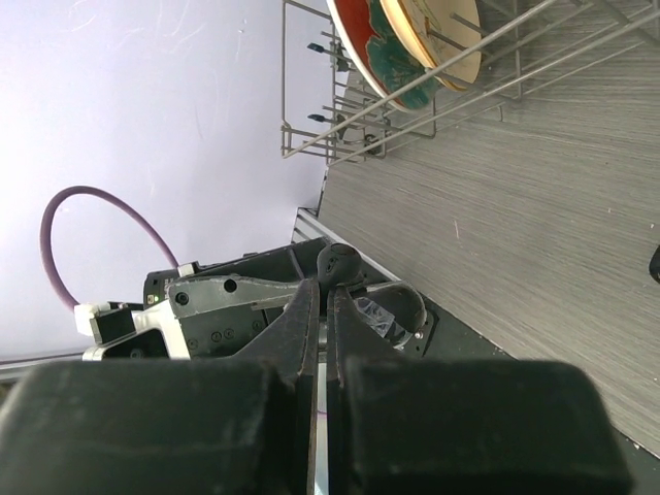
Taking depth into account, the spot at column 158, row 285 and the spot at column 226, row 356 are 4.0 inches apart.
The distance between the lens and the spot at column 158, row 285 is 12.2 inches.
Looking at the spot at column 226, row 356 and the spot at column 573, row 161, the camera sits closer to the spot at column 226, row 356.
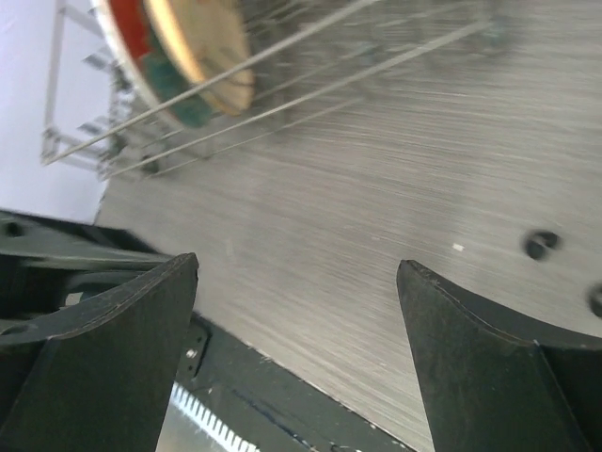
Taking depth into account, the spot at column 162, row 385 and the spot at column 221, row 46 are 15.3 inches apart.
The distance between the lens and the spot at column 375, row 131 is 15.5 inches.
Looking at the spot at column 162, row 385 and the spot at column 54, row 113, the camera sits closer to the spot at column 162, row 385.
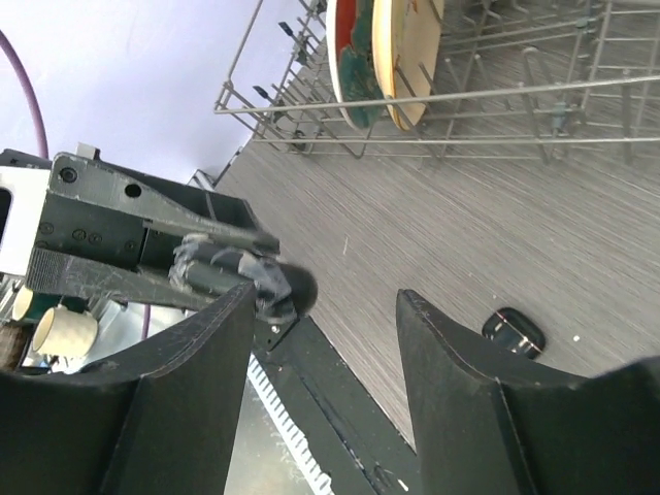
Taking depth into account, the spot at column 89, row 270 and the spot at column 461, row 463 are 7.8 inches apart.
The distance between the lens and the spot at column 432, row 47 is 18.6 inches.
Looking at the spot at column 242, row 212 and the spot at column 89, row 270, the camera sits closer to the spot at column 89, row 270.
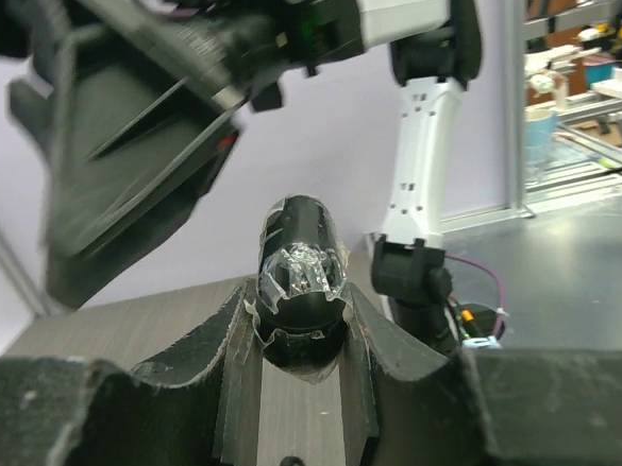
Taking depth into account, the spot at column 21, row 291 and the spot at column 301, row 370 are 38.2 inches apart.
The distance between the lens and the spot at column 575, row 162 is 36.0 inches.
Looking at the spot at column 408, row 40 and the spot at column 21, row 291, the camera sits closer to the spot at column 408, row 40.
